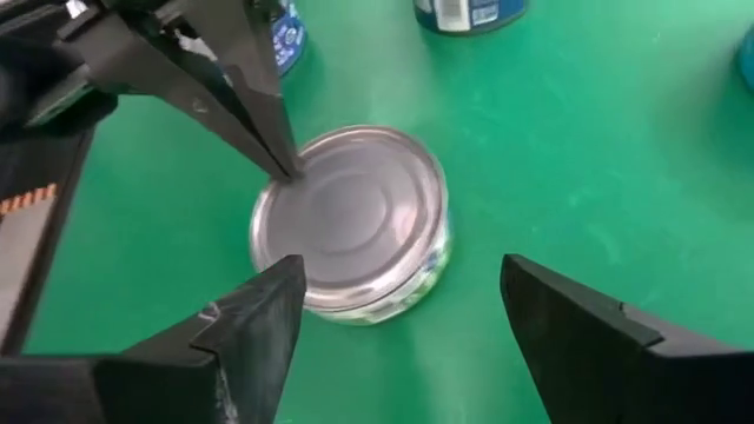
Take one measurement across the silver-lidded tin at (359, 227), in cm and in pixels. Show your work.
Real size ≈ 7.7 cm
Edges: (303, 172), (426, 292)
Apparent size = √((426 - 303)² + (292 - 172)²) = 172 px
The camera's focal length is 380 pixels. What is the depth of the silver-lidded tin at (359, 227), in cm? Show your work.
Distance = focal length · real size / apparent size = 380 · 7.7 / 172 = 17.0 cm
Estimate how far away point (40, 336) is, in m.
0.218
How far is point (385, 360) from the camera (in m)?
0.159
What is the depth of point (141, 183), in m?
0.257
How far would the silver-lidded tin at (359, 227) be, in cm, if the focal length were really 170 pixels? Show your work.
Distance = focal length · real size / apparent size = 170 · 7.7 / 172 = 7.6 cm
